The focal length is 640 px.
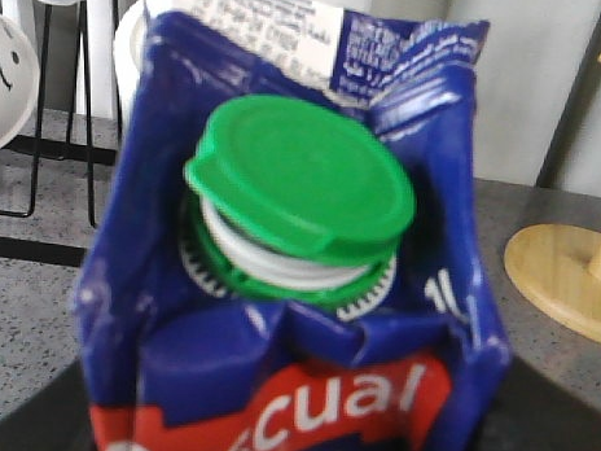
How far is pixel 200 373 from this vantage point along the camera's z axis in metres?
0.065

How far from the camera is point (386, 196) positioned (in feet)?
0.255

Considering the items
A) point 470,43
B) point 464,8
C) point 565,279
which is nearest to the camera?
point 470,43

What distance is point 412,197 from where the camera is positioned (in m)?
0.080

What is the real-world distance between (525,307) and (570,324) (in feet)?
0.096

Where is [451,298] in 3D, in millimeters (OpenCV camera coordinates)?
(18, 8, 76)

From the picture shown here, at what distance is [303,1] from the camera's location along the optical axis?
9.2cm

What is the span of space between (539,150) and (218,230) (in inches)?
20.92

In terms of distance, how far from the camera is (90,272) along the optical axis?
0.209 ft

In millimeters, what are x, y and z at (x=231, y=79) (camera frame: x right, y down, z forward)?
(-10, -20, 86)

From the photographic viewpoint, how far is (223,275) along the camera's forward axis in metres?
0.073

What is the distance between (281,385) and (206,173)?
2.5cm

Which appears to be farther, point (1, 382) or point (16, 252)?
point (16, 252)

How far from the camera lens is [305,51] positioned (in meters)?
0.091

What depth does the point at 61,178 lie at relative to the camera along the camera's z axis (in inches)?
17.76

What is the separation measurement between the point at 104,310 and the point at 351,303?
28 millimetres

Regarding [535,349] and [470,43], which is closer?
[470,43]

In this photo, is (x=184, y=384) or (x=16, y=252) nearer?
(x=184, y=384)

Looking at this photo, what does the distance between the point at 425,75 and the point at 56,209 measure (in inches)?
14.74

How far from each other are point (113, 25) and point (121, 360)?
485mm

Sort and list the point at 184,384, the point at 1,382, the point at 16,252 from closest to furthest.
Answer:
the point at 184,384 < the point at 1,382 < the point at 16,252

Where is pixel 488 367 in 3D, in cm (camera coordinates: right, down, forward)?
(2.0, 1.5, 7.1)

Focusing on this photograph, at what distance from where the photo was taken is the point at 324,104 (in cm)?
9.3
